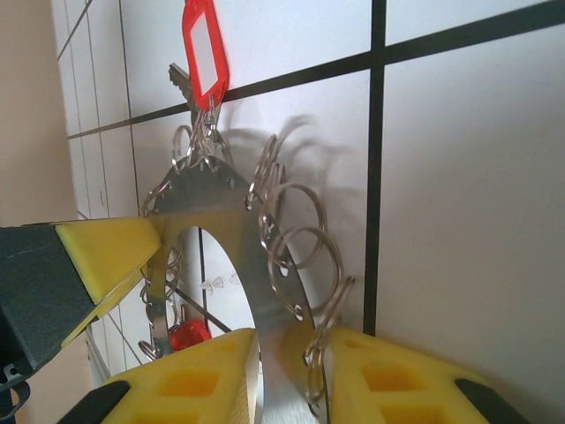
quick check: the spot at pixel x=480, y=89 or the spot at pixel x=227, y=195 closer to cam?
the spot at pixel x=480, y=89
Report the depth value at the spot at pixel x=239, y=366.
6.9 centimeters
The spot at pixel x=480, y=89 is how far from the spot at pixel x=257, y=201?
7.1 centimeters
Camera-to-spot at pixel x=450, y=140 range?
6.8 centimeters
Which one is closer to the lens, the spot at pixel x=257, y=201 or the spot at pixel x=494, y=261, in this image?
the spot at pixel x=494, y=261
